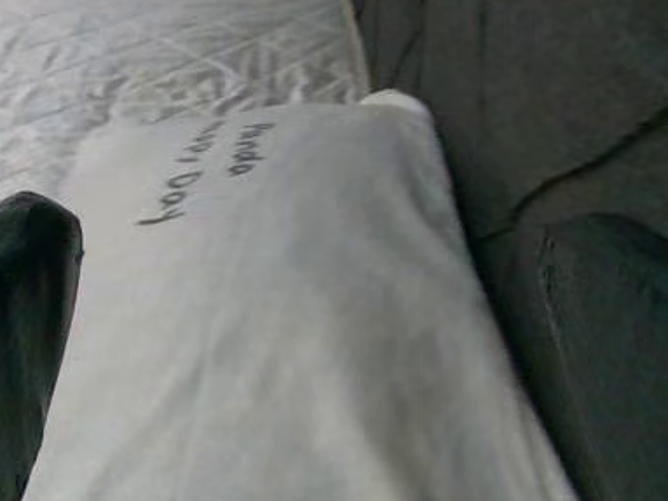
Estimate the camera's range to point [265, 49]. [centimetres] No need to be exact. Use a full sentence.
Point [265, 49] sits 93 cm from the camera.
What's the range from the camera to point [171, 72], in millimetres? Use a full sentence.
Looking through the camera, point [171, 72] is about 875 mm away.
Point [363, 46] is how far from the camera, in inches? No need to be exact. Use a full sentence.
Point [363, 46] sits 37 in from the camera.
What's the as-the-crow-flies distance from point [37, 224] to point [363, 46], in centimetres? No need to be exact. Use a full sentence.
The estimated distance from point [363, 46] to point [37, 224] is 89 cm.
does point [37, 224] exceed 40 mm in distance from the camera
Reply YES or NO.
YES
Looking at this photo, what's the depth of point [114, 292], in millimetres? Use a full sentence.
Point [114, 292] is at a depth of 359 mm.
